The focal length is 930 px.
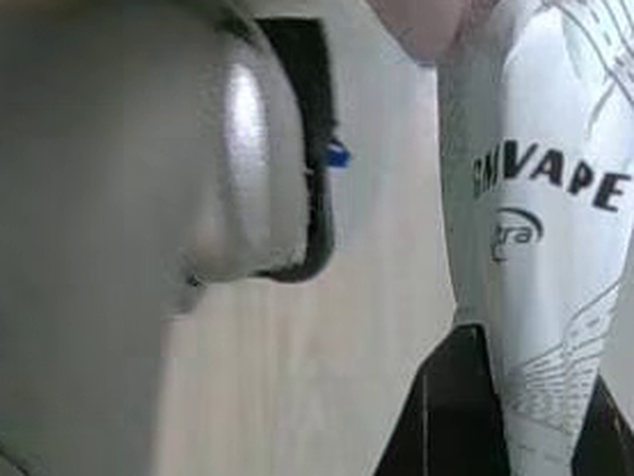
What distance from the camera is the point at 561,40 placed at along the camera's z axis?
0.079 meters

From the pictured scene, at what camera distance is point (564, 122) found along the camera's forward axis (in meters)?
0.077

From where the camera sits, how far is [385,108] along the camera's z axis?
22.92 inches

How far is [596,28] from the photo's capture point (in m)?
0.080

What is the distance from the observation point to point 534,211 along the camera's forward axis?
0.075m

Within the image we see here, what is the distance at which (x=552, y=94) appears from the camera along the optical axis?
0.254 feet

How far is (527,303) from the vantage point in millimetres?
75

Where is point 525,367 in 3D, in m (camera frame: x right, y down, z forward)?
(0.017, 0.011, 0.075)

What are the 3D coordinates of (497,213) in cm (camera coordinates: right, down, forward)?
(1.5, -0.2, 7.6)

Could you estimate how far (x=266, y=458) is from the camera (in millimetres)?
647

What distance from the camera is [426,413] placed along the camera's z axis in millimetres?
77

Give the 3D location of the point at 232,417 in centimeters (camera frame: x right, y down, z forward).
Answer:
(-5.6, 12.2, 64.3)
